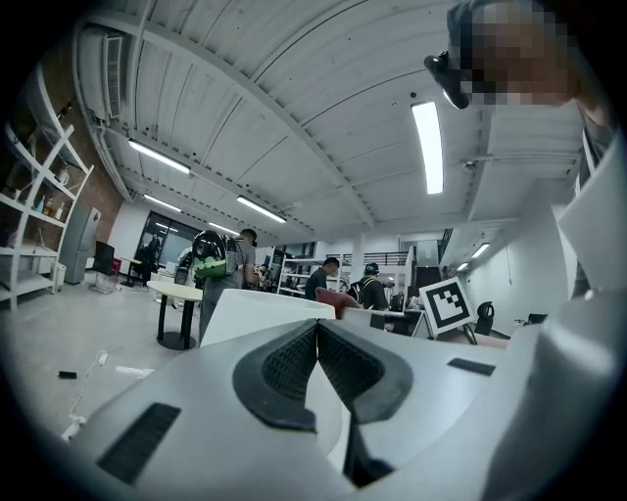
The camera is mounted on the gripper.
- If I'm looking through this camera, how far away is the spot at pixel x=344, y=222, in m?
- 3.74 m
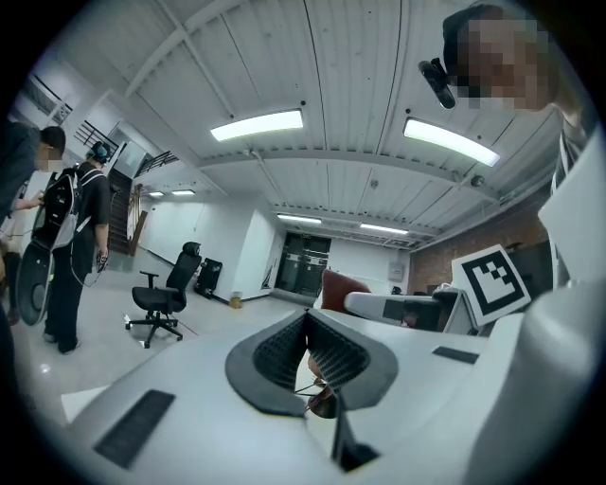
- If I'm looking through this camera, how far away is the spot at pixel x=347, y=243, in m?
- 5.05 m
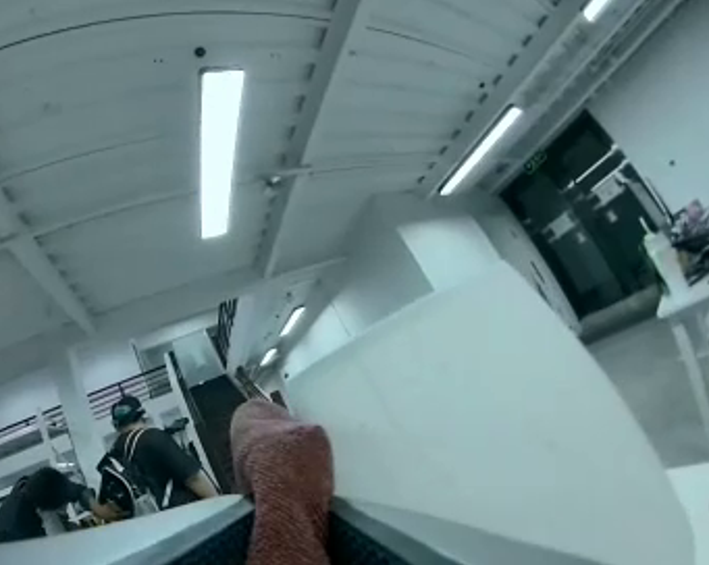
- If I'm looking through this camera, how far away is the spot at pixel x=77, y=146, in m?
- 1.35 m
